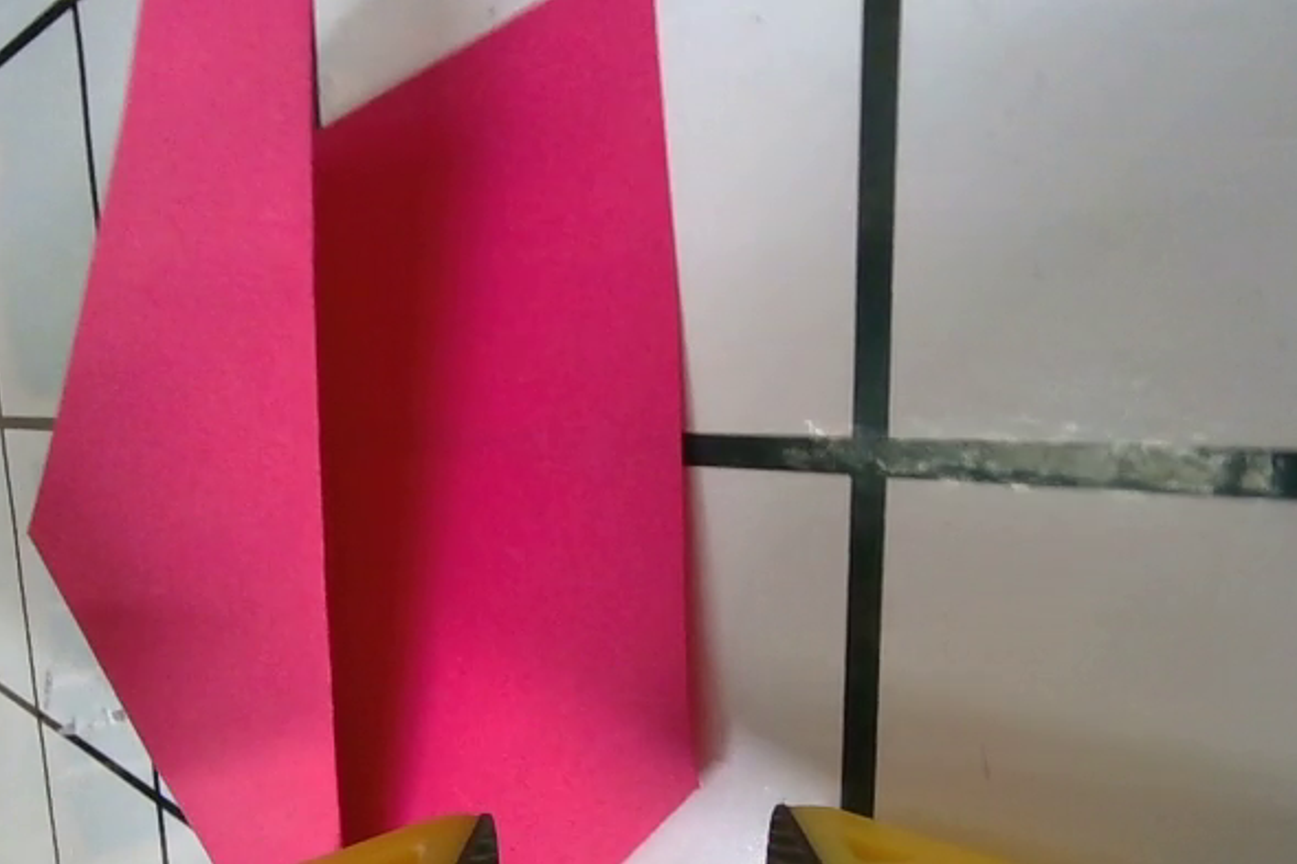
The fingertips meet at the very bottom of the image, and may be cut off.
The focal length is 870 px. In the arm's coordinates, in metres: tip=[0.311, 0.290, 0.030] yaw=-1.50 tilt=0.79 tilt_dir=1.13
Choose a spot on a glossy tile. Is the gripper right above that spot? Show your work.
Glossy tile: at (759, 73)
Spot straight below the gripper: (732, 800)
Offset right in the image ≈ 0.006 m
Offset up in the image ≈ 0.082 m
Image right, in the arm's axes = (cos(yaw), sin(yaw)) = (cos(-1.50), sin(-1.50)) = (0.071, -0.997)
Image up, in the arm's axes = (-sin(yaw), cos(yaw)) = (0.997, 0.071)
Move = offset right × image right + offset up × image up = 0.006 × (0.071, -0.997) + 0.082 × (0.997, 0.071) = (0.082, 0.000) m
Target = tip + move = (0.311, 0.290) + (0.082, 0.000) = (0.393, 0.290) m
Distance to move = √(0.082² + 0.000²) = 0.082 m
Lined up (within 0.02 m)? 0.082 ≥ 0.02, so no
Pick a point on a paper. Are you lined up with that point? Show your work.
Paper: at (486, 377)
Spot straight below the gripper: (732, 800)
Offset right in the image ≈ -0.037 m
Offset up in the image ≈ 0.053 m
Image right, in the arm's axes = (cos(yaw), sin(yaw)) = (cos(-1.50), sin(-1.50)) = (0.071, -0.997)
Image up, in the arm's axes = (-sin(yaw), cos(yaw)) = (0.997, 0.071)
Move = offset right × image right + offset up × image up = -0.037 × (0.071, -0.997) + 0.053 × (0.997, 0.071) = (0.050, 0.041) m
Target = tip + move = (0.311, 0.290) + (0.050, 0.041) = (0.361, 0.331) m
Distance to move = √(0.050² + 0.041²) = 0.065 m
Lined up (within 0.02 m)? 0.065 ≥ 0.02, so no
